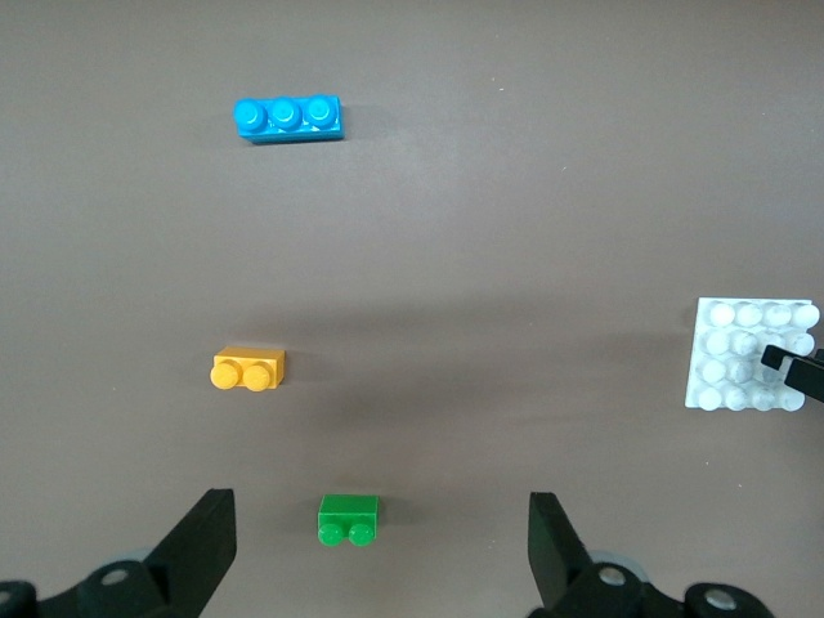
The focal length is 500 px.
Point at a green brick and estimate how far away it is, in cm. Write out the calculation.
Position in the image: (349, 520)
Edge pixels: (318, 520), (377, 520)
Size in the image = 377 - 318 = 59 px
Real size ≈ 6.3 cm
Depth = focal length × real size / size in the image = 500 × 6.3 / 59 = 53.4 cm
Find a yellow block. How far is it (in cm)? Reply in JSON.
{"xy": [249, 371], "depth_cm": 48.5}
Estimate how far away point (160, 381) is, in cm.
53.7
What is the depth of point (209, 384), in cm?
54.0
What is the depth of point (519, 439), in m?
0.57
